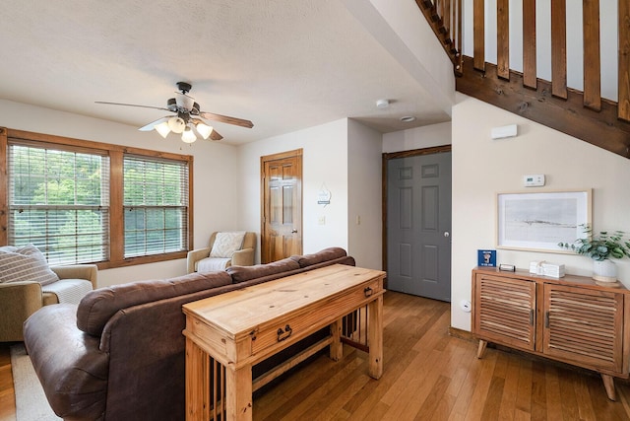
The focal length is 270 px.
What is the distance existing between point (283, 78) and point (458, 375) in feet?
9.34

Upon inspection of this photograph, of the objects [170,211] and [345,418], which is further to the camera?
[170,211]

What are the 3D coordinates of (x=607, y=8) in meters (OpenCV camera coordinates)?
(2.85, -1.96, 2.64)

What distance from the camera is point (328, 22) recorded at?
1684 mm

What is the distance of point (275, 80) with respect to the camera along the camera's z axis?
8.08ft

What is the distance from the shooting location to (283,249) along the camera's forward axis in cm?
422

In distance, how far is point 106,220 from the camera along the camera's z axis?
369cm

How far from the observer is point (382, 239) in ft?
13.7

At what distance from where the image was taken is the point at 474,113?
8.61 ft

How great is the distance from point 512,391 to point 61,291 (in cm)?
389

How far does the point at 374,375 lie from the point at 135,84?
3.25 metres

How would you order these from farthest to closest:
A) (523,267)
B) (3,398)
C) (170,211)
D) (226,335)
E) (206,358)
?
(170,211)
(523,267)
(3,398)
(206,358)
(226,335)

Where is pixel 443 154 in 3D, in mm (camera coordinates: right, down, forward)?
(1730, -756, 3654)

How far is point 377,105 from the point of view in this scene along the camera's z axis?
3.01 m

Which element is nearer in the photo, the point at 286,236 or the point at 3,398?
the point at 3,398

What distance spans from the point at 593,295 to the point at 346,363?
6.10ft

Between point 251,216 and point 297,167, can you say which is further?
point 251,216

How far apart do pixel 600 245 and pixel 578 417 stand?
3.90 feet

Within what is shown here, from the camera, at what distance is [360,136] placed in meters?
3.73

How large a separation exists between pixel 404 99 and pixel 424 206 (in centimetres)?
162

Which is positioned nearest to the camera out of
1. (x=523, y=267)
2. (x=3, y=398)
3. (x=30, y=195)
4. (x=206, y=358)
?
(x=206, y=358)

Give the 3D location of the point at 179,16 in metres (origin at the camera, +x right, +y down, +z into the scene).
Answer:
(-0.82, -1.17, 1.64)

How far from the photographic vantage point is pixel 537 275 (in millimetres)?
2178
